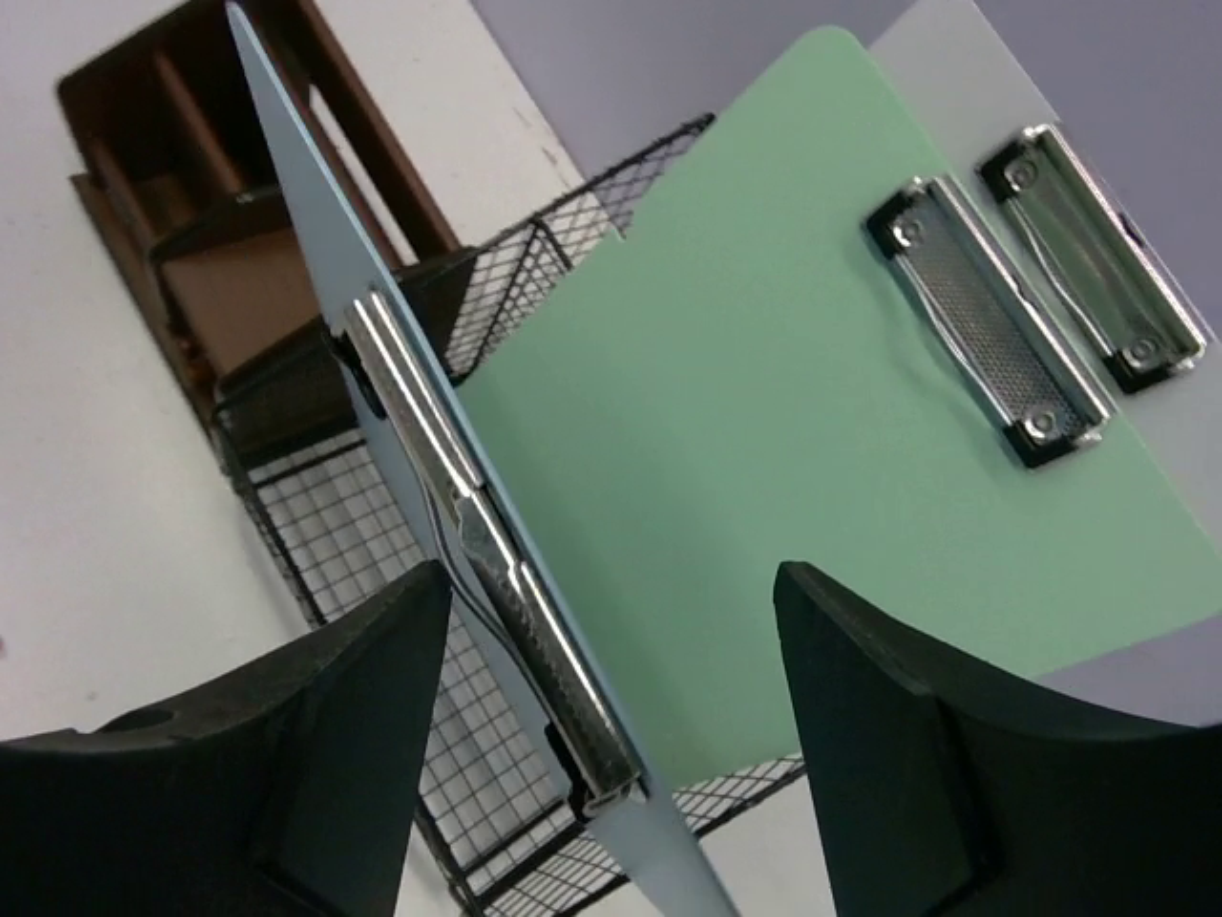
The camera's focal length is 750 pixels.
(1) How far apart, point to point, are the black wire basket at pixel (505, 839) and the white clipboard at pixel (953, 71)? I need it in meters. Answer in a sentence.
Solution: From the black wire basket at pixel (505, 839) to the white clipboard at pixel (953, 71) it is 0.413 m.
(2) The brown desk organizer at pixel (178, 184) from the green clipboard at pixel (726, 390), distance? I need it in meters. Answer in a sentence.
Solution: The actual distance between the brown desk organizer at pixel (178, 184) and the green clipboard at pixel (726, 390) is close to 0.369 m.
